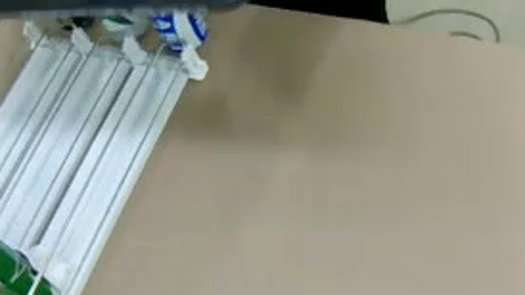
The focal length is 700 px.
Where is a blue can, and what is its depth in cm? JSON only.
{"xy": [177, 35], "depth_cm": 73.5}
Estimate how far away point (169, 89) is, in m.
0.74
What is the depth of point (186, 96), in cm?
73.0
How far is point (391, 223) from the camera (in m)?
0.59
